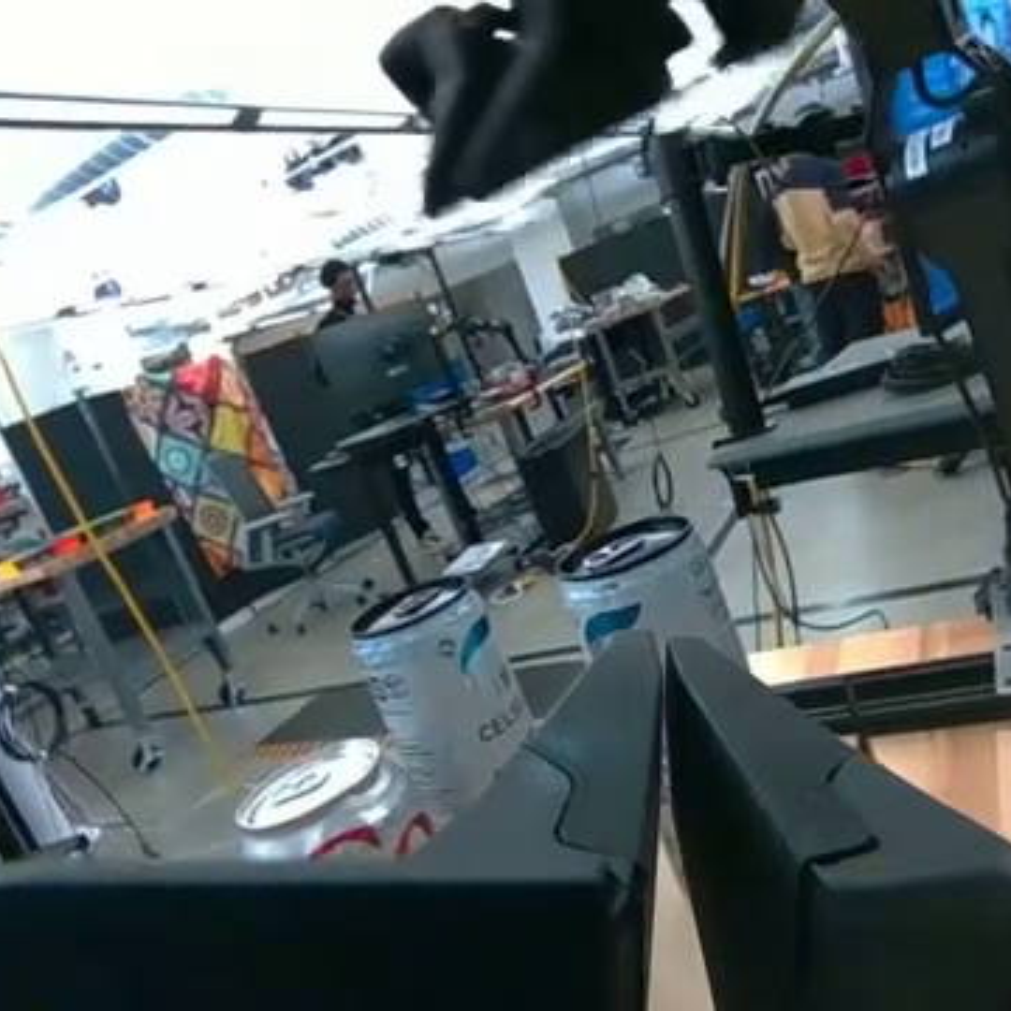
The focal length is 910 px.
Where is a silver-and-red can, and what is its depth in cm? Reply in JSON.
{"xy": [335, 804], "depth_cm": 30.6}
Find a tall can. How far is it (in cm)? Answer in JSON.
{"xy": [442, 683], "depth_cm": 35.7}
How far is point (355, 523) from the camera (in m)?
5.13
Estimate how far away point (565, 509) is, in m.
4.62
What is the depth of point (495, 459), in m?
4.96
